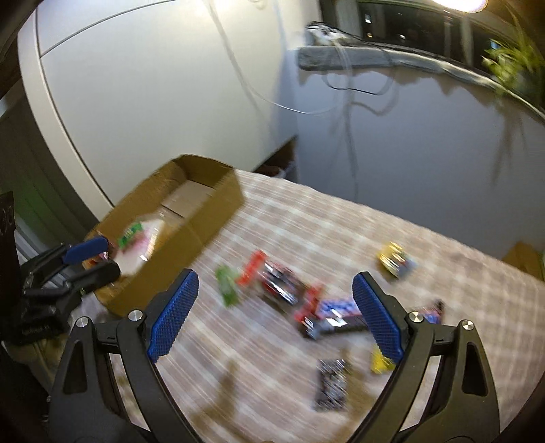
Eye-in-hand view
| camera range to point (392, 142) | 0.531 m |
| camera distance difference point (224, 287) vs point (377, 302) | 0.143 m |
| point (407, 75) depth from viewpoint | 0.368 m |
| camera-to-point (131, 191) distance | 0.308 m |
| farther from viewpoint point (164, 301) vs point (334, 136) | Point (334, 136) |
